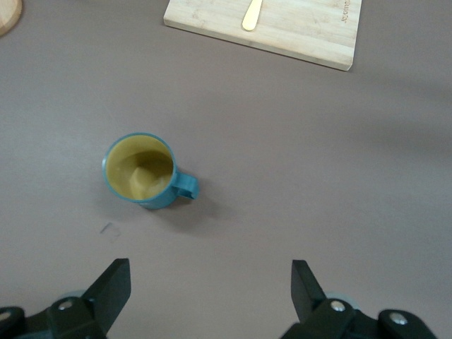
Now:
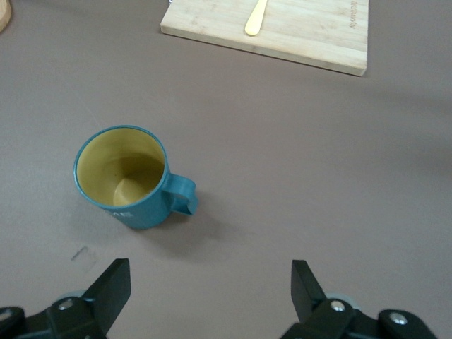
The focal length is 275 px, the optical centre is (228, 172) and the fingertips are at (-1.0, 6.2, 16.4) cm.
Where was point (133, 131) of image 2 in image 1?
[145, 137]
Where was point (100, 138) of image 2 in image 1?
[120, 143]
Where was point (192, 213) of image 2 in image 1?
[194, 198]
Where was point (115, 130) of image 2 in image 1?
[131, 136]
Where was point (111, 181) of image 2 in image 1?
[128, 171]
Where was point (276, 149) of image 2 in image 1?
[268, 140]
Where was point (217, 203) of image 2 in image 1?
[216, 188]
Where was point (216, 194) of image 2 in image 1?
[214, 179]
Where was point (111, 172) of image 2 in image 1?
[127, 164]
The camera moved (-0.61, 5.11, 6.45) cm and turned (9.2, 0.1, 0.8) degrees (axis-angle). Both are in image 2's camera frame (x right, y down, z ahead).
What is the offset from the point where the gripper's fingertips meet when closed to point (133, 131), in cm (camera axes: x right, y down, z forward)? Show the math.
In image 1: (145, 137)
Lens distortion: small
Without the rotation = (145, 137) rotated by (-9.2, -0.1, -0.8) degrees = (145, 182)
Parallax in y = 182 − 131 = 51 px
Pixels from centre = 182 − 172 = 10 px
Depth = (focal length × move down − pixels from centre × move ahead) ÷ parallax = (275 × 5.11 − 10 × 6.45) ÷ 51 = (1405.25 − 64.5) ÷ 51 = 1340.75 ÷ 51 = 26.3 cm
Right of the camera = (x − centre x) × depth ÷ focal length = (133 − 228) × 26.3 ÷ 275 = -9.1 cm
Down from the camera = (y − centre y) × depth ÷ focal length = (131 − 172) × 26.3 ÷ 275 = -3.9 cm
Offset = (right, down, depth) − fingertips = (-9.1, -3.9, 26.3) − (-1.0, 6.2, 16.4) = (-8.1, -10.1, 9.9) cm
Would closing now pinch that exact spot? no
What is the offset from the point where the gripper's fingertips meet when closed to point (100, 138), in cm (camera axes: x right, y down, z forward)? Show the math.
In image 1: (120, 143)
Lens distortion: small
Without the rotation = (120, 143) rotated by (-9.2, -0.1, -0.8) degrees = (120, 189)
Parallax in y = 189 − 138 = 51 px
Pixels from centre = 189 − 172 = 17 px
Depth = (focal length × move down − pixels from centre × move ahead) ÷ parallax = (275 × 5.11 − 17 × 6.45) ÷ 51 = (1405.25 − 109.65) ÷ 51 = 1295.6 ÷ 51 = 25.4 cm
Right of the camera = (x − centre x) × depth ÷ focal length = (100 − 228) × 25.4 ÷ 275 = -11.8 cm
Down from the camera = (y − centre y) × depth ÷ focal length = (138 − 172) × 25.4 ÷ 275 = -3.1 cm
Offset = (right, down, depth) − fingertips = (-11.8, -3.1, 25.4) − (-1.0, 6.2, 16.4) = (-10.8, -9.3, 9.0) cm
Would closing now pinch that exact spot? no
